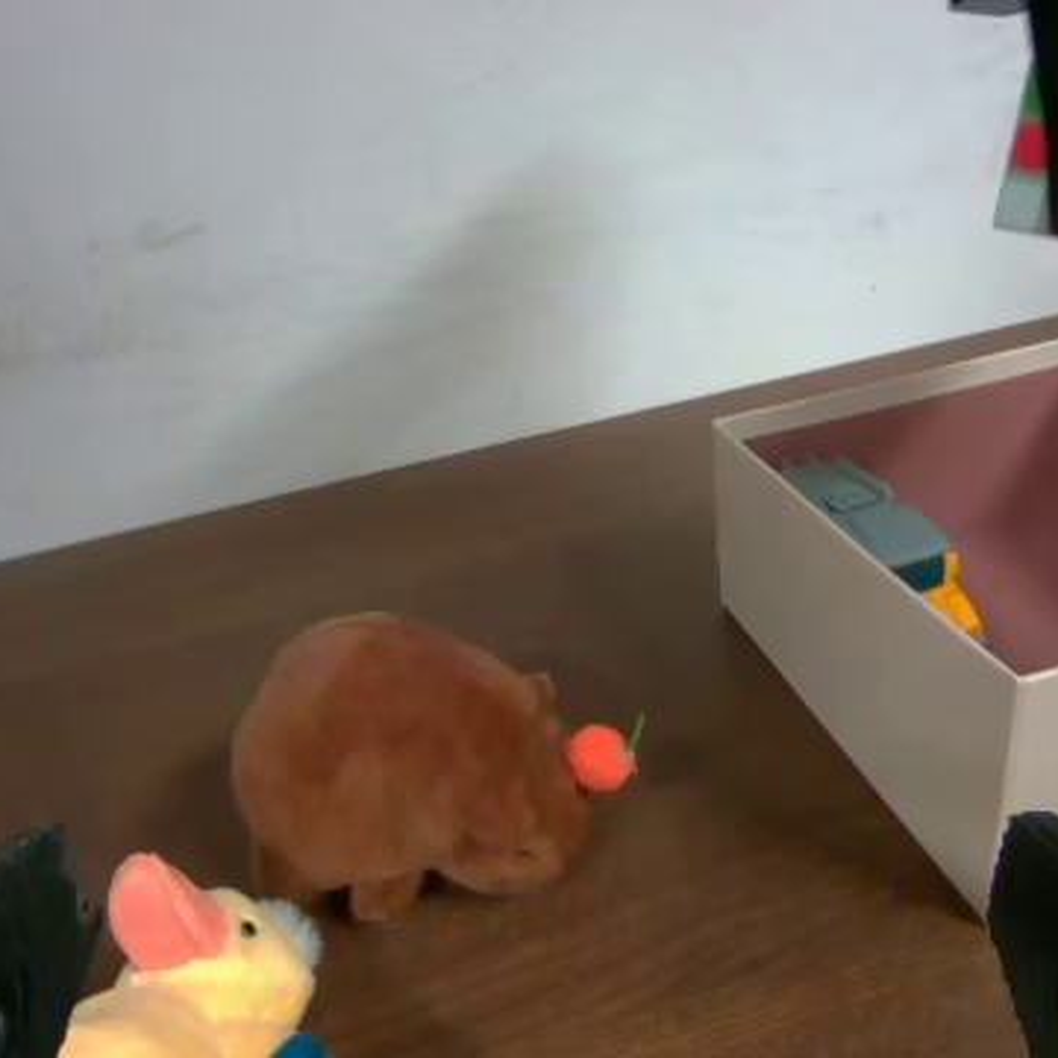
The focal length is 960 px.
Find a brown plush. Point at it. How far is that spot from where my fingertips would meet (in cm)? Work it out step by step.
Where the fingertips would meet: pixel (541, 869), depth ≈ 9.5 cm
Brown plush: pixel (401, 739), depth ≈ 28.3 cm
Forward = object depth - fingertip depth = 28.3 - 9.5 = 18.8 cm
Right of the fingertips ≈ -4.3 cm
Down from the fingertips ≈ 2.8 cm
Distance = √(forward² + right² + down²) = √(18.8² + (-4.3)² + 2.8²) = 19.5 cm
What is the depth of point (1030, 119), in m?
0.32
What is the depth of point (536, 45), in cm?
54.1
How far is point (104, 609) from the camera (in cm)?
51.2
